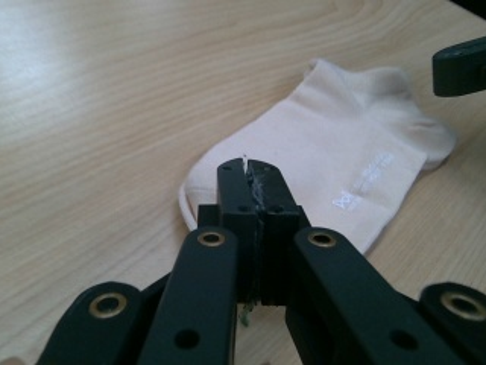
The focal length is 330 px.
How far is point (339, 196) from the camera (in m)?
0.16
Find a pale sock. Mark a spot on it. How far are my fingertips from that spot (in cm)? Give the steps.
Where the fingertips would meet: pixel (240, 204), depth ≈ 11.4 cm
Pale sock: pixel (337, 160), depth ≈ 17.3 cm
Ahead = object depth − fingertip depth = 17.3 − 11.4 = 5.9 cm
Right of the fingertips ≈ 5.6 cm
Down from the fingertips ≈ -1.9 cm
Distance = √(ahead² + right² + down²) = √(5.9² + 5.6² + (-1.9)²) = 8.4 cm
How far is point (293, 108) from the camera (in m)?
0.19
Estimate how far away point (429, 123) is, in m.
0.20
